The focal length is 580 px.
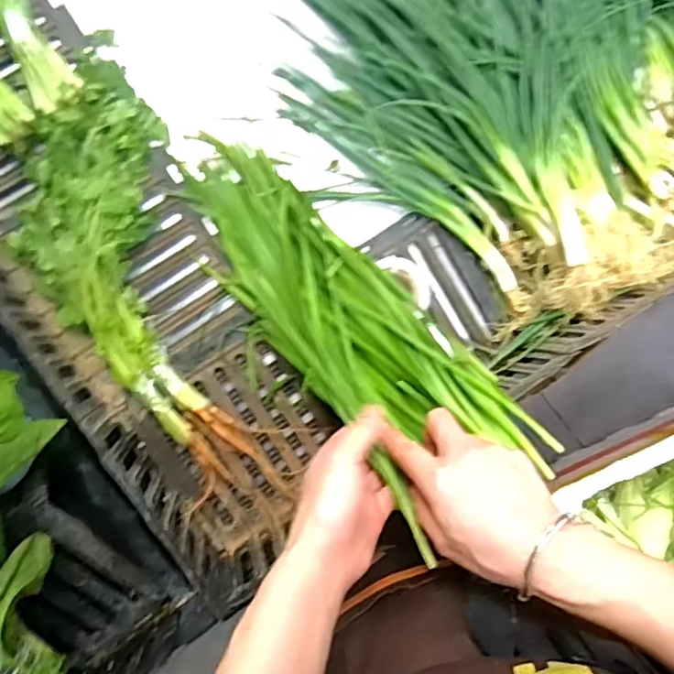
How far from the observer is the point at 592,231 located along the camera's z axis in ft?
1.783

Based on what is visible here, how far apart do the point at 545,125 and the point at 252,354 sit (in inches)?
13.40

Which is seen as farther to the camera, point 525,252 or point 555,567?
point 525,252

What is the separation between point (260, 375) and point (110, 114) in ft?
0.859

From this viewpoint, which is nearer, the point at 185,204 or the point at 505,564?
the point at 505,564

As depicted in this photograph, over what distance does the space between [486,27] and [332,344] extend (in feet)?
1.092

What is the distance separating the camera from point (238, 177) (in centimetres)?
54.3

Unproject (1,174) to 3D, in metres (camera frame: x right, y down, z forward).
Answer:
(-0.292, -0.142, 0.507)

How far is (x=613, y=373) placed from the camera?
1.318 meters

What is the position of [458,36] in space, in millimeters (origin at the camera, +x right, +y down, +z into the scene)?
(113, -280, 543)

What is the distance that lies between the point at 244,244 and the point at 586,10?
1.306 ft

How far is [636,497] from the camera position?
125.1 centimetres

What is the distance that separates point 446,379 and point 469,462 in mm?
104

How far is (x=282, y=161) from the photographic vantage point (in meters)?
0.552

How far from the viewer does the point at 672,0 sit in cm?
57.6

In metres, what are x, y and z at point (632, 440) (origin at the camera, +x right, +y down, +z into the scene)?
(0.620, 0.216, 1.224)

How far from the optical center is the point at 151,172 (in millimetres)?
529

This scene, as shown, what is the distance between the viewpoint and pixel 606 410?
4.318 feet

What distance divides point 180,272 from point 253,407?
14.1 cm

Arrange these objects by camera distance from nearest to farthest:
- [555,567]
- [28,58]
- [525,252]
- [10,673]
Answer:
1. [555,567]
2. [10,673]
3. [28,58]
4. [525,252]

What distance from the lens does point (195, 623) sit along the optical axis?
20.51 inches

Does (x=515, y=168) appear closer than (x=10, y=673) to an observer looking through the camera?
No

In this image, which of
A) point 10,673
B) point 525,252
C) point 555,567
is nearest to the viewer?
point 555,567
